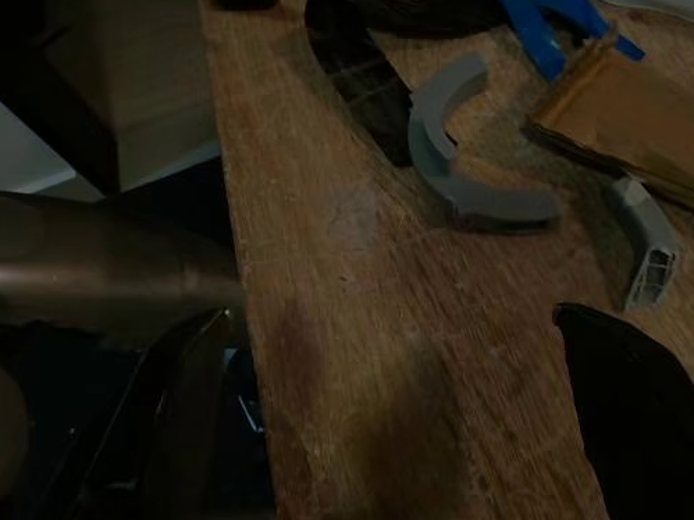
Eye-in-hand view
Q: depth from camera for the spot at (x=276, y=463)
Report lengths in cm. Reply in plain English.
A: The estimated depth of the spot at (x=276, y=463) from the camera is 15.8 cm.
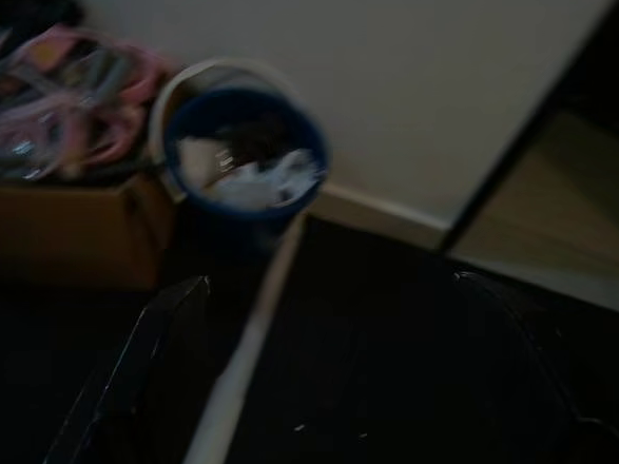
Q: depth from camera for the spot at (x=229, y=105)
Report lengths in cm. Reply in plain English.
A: The estimated depth of the spot at (x=229, y=105) from the camera is 83.1 cm.
